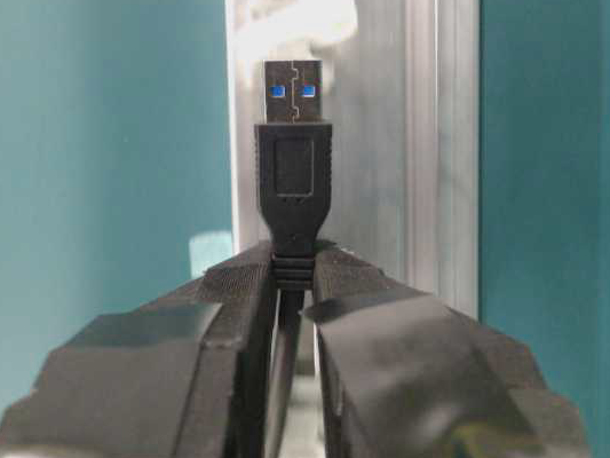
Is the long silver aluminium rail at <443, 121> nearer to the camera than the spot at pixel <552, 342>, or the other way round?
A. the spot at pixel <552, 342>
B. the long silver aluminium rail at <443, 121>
B

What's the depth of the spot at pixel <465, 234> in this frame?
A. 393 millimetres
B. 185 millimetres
B

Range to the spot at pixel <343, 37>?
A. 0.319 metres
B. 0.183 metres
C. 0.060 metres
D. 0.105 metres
B

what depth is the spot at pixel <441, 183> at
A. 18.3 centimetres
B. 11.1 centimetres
A

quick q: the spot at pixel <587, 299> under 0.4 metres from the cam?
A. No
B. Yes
B

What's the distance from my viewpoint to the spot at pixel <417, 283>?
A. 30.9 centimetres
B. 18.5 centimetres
B

